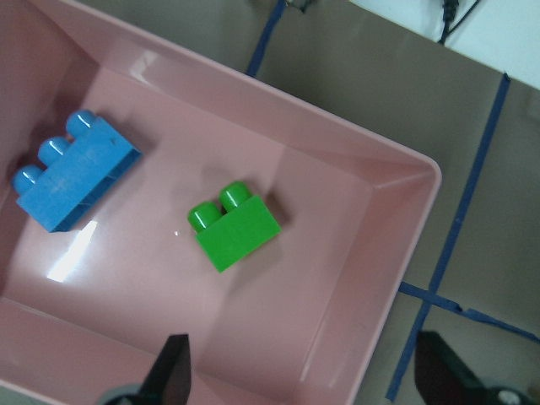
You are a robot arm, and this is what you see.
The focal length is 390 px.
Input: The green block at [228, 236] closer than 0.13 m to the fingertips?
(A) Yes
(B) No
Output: B
